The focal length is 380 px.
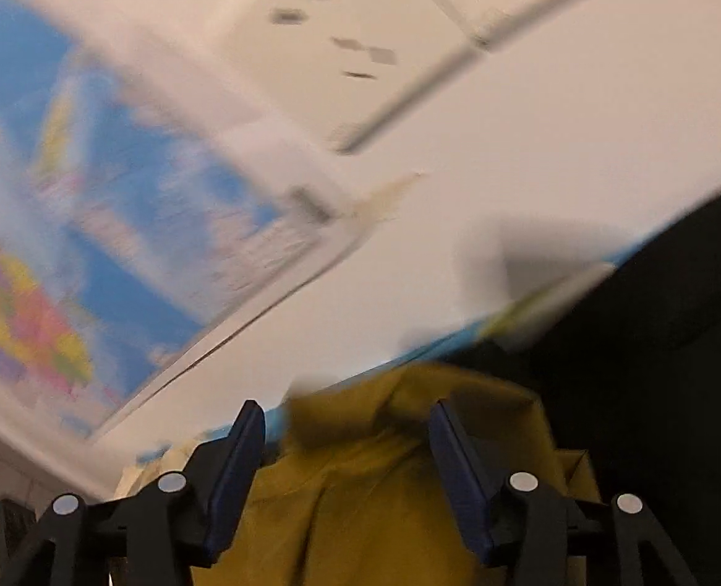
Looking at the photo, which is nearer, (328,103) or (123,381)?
(328,103)

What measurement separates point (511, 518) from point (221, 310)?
9.97 inches

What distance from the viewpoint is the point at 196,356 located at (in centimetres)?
32.0

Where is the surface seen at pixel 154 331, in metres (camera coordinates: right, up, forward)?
(-0.186, -0.033, 0.305)

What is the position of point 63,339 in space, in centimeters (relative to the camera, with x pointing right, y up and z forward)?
(-35.7, -5.1, 35.1)

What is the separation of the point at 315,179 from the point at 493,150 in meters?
0.10

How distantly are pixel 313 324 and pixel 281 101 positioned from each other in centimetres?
15.7

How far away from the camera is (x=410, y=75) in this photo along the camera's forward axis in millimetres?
156

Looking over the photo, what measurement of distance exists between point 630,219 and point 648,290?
0.06 meters

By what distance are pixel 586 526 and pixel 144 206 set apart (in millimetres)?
272

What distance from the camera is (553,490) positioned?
0.223 feet

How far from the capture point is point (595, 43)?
4.96 inches

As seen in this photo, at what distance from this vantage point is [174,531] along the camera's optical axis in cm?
5.6

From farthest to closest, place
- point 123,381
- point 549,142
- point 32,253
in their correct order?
point 123,381 > point 32,253 > point 549,142

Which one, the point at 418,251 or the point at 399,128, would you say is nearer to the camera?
the point at 399,128

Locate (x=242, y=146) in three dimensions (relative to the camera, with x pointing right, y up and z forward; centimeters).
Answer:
(-6.3, 8.0, 18.7)

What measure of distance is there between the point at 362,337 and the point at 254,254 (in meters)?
0.10

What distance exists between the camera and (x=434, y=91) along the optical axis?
159 millimetres

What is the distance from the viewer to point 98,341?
335 millimetres

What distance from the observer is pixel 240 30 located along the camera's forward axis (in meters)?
0.14

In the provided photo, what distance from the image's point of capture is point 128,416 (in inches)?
18.29

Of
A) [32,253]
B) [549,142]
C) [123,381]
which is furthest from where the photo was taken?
[123,381]

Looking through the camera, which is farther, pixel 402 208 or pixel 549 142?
pixel 402 208
